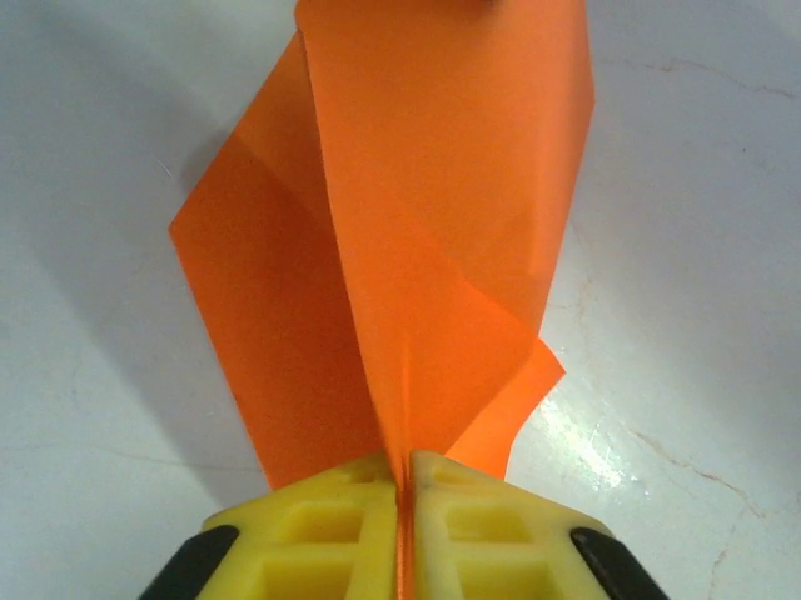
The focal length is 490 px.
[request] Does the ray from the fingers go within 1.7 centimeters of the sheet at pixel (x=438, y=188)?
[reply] no
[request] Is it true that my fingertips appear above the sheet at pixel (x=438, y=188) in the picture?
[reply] no
